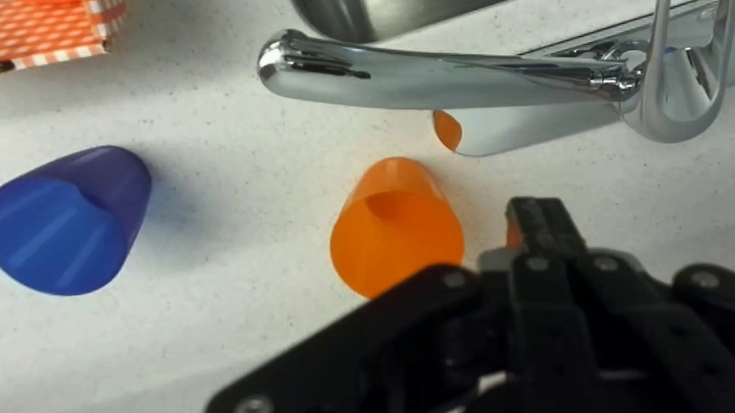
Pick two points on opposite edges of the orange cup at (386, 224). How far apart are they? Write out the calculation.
Physical size ≈ 7.7 cm
Edge pixels: (329, 246), (448, 201)
Size in the image = √((448 - 329)² + (246 - 201)²) = 127 px
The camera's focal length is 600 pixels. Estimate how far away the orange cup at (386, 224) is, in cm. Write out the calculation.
Depth = focal length × physical size / size in the image = 600 × 7.7 / 127 = 36.4 cm
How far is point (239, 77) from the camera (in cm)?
38.5
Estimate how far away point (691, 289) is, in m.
0.118
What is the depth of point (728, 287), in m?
0.116
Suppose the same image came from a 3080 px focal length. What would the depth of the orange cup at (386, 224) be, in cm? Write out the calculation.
Depth = focal length × physical size / size in the image = 3080 × 7.7 / 127 = 186.7 cm
